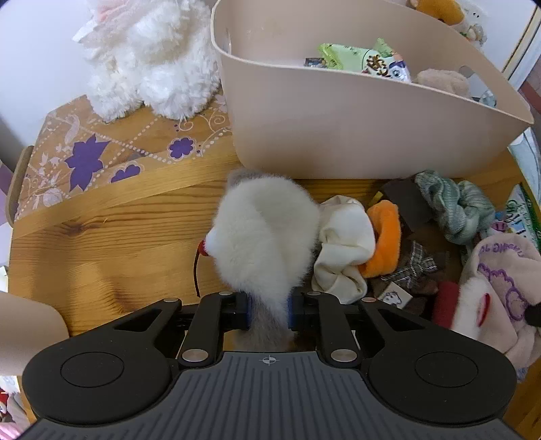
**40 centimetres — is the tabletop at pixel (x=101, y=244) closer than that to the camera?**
Yes.

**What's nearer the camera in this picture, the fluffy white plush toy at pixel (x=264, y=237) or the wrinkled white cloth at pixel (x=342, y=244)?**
fluffy white plush toy

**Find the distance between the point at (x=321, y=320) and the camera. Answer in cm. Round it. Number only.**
8

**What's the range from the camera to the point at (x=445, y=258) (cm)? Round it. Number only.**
16

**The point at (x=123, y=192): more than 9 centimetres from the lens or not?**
Yes.

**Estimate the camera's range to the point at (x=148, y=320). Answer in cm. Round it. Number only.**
8

